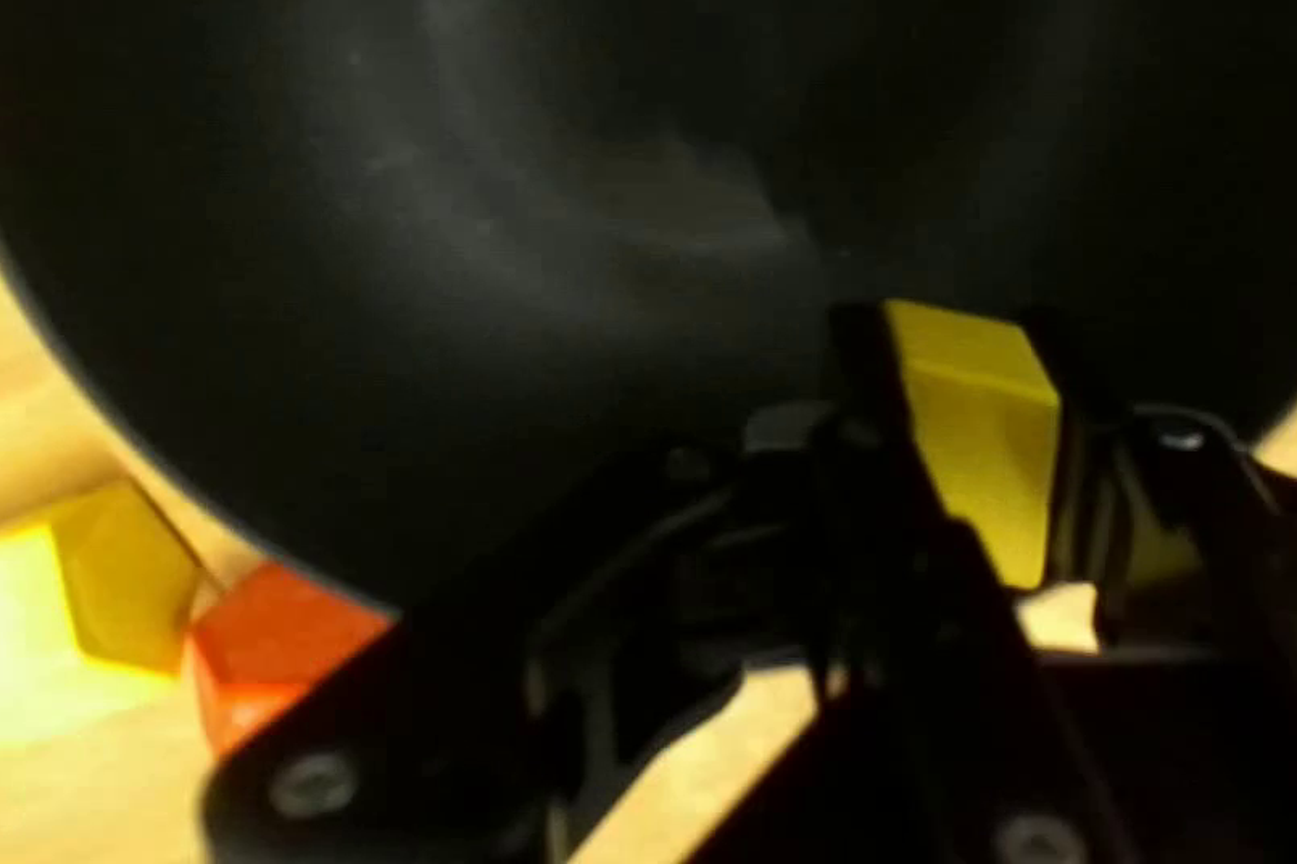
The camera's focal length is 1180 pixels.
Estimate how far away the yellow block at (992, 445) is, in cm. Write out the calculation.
True size ≈ 3.6 cm
Endpoints: (962, 315), (1025, 586)
Size in the image = sqrt((1025 - 962)^2 + (586 - 315)^2) = 278 px
Distance = focal length * true size / size in the image = 1180 * 3.6 / 278 = 15.3 cm
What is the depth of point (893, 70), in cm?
19.3
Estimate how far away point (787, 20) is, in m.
0.188
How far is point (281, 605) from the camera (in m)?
0.226
